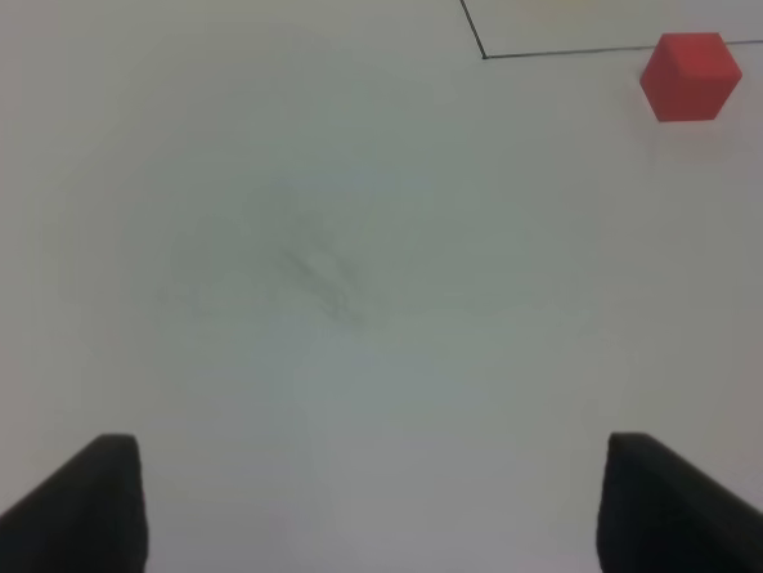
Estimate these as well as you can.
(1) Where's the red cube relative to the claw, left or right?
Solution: Right
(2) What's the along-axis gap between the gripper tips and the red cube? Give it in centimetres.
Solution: About 33.8cm
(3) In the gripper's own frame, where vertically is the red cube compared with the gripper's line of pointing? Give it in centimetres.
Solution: Up 0.3cm
